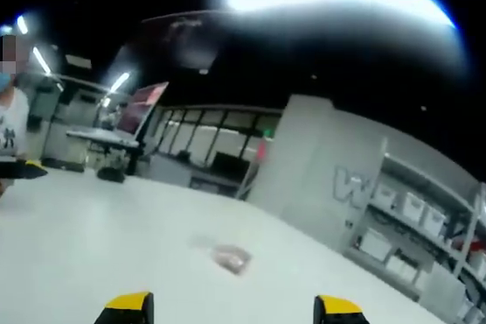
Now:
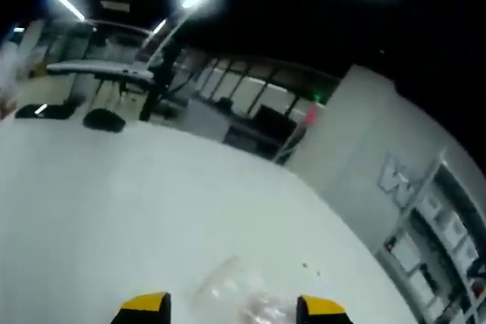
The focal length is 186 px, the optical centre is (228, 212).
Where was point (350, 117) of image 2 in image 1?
[297, 144]
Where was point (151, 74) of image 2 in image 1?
[137, 143]
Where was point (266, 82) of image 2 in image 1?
[218, 128]
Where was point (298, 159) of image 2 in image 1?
[257, 193]
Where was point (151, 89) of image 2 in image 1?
[133, 152]
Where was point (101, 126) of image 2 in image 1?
[110, 178]
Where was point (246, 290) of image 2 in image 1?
[213, 247]
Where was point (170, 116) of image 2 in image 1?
[136, 173]
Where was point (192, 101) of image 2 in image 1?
[154, 156]
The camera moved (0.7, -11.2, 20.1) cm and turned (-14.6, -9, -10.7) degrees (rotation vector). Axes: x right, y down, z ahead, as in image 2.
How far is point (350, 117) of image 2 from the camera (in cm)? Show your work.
Match in image 1: (297, 144)
Lens distortion: too large to triangulate
Depth by eye ≈ 183.6 cm
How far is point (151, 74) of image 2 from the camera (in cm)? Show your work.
Match in image 1: (137, 143)
Lens distortion: too large to triangulate
Depth by eye ≈ 30.9 cm
